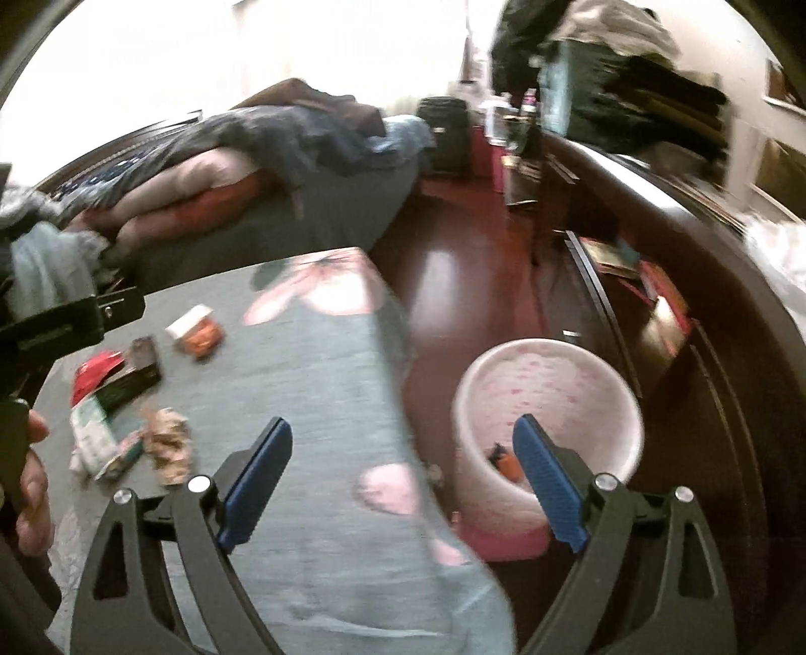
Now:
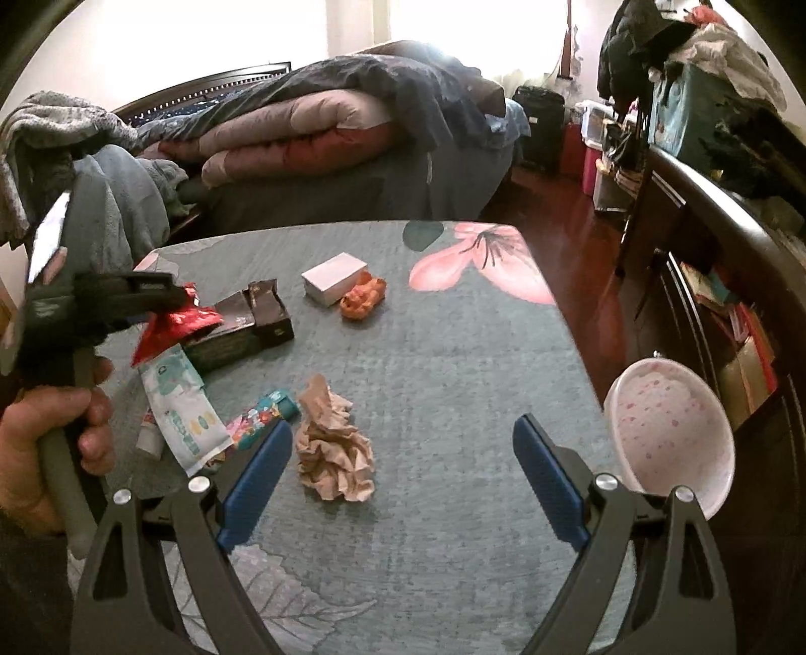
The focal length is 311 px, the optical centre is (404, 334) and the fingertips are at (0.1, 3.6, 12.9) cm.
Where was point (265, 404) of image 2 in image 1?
[138, 426]
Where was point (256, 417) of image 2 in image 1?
[134, 436]
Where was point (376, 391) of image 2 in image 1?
[205, 408]
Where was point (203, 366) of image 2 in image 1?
[108, 406]
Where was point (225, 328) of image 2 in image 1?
[118, 376]
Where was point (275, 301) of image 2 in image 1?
[149, 351]
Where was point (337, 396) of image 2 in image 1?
[172, 414]
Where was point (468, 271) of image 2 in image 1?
[294, 299]
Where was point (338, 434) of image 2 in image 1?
[165, 438]
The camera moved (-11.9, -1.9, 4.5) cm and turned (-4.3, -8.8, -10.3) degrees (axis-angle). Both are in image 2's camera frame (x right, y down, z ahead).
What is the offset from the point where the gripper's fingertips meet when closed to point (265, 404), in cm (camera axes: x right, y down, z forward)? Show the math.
Same point in image 1: (138, 426)
Lens distortion: too large to triangulate
Depth by eye: about 17.6 cm
Right of the camera: about -8.6 cm
Down from the camera: about 4.4 cm
From the fingertips = (right, down, depth) - fingertips = (-8.6, 4.4, 17.6) - (0.1, 3.6, 12.9) = (-8.7, 0.8, 4.7) cm
Would the fingertips close on that exact spot? no
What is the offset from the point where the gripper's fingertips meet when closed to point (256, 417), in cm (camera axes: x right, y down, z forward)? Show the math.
Same point in image 1: (134, 436)
Lens distortion: too large to triangulate
Depth by eye: about 17.0 cm
Right of the camera: about -9.1 cm
Down from the camera: about 5.1 cm
From the fingertips = (right, down, depth) - fingertips = (-9.1, 5.1, 17.0) - (0.1, 3.6, 12.9) = (-9.2, 1.5, 4.1) cm
Would the fingertips close on that exact spot? no
